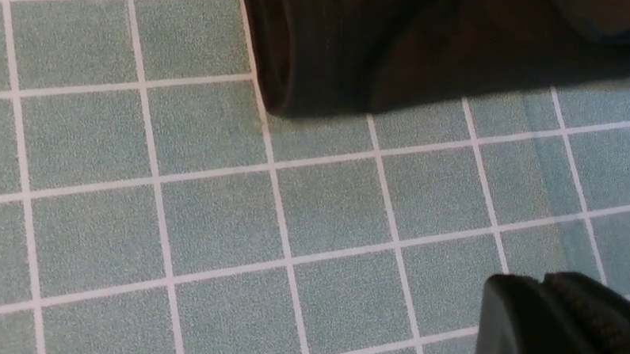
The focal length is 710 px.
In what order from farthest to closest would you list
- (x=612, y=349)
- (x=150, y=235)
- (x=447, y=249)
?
1. (x=447, y=249)
2. (x=150, y=235)
3. (x=612, y=349)

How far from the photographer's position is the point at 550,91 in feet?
1.146

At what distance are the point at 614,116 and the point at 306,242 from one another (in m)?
0.172

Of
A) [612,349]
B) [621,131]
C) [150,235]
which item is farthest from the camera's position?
[621,131]

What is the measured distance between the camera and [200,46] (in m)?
0.295

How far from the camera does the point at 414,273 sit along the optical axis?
306mm

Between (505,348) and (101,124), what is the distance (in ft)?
0.679

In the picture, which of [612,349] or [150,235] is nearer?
[612,349]

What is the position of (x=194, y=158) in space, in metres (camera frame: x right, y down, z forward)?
(-0.048, -0.007, 0.284)

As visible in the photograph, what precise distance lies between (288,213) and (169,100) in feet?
0.219

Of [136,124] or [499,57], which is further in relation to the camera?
[499,57]

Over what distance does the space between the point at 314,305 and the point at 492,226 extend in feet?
0.298

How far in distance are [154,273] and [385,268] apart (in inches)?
3.77

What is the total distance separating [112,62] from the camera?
281 mm

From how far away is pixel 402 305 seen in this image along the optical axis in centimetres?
30.1

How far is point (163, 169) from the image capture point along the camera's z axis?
10.98 inches

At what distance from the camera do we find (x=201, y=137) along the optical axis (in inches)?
11.29

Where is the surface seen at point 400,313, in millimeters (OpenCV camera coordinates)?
(35, 56, 300)

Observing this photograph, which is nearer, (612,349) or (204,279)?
(612,349)

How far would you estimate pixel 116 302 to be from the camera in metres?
0.263

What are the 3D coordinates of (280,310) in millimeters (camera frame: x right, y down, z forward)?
(-14, 52, 283)

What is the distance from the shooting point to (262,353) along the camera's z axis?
27.8cm

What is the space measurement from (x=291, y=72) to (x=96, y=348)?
0.429 feet
